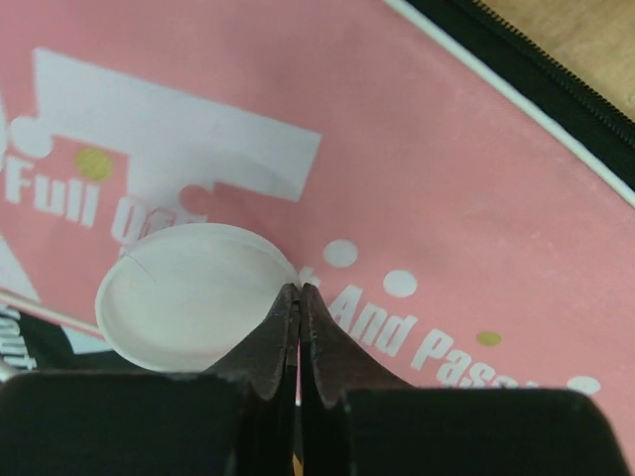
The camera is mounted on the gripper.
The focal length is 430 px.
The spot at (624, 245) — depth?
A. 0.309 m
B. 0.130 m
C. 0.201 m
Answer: B
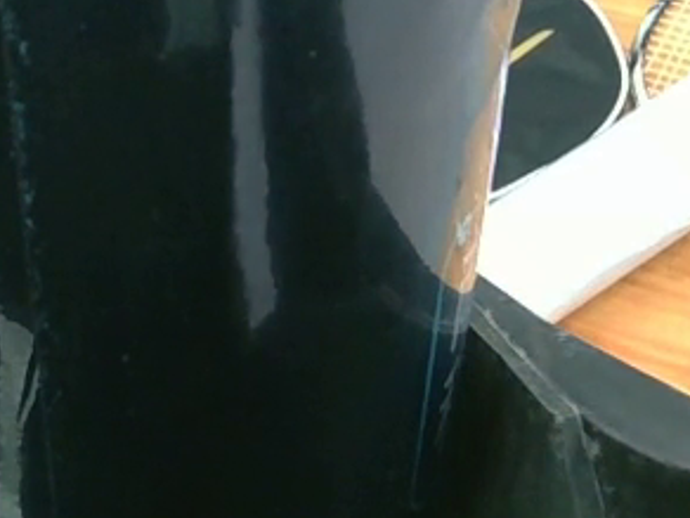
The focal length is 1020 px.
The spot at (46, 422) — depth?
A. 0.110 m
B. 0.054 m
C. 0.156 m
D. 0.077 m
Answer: D
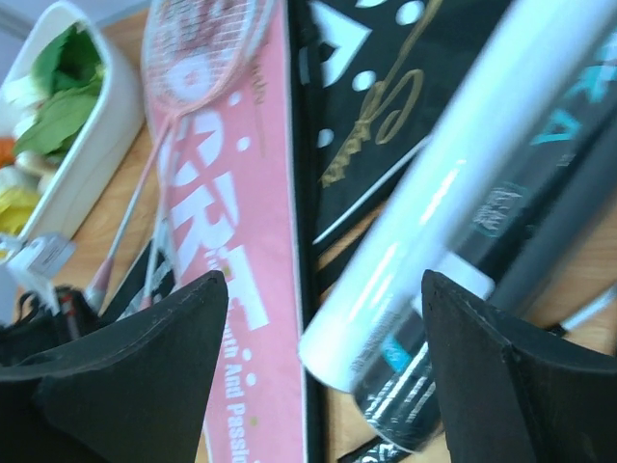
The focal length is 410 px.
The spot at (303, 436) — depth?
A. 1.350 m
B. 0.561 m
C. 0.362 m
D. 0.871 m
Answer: C
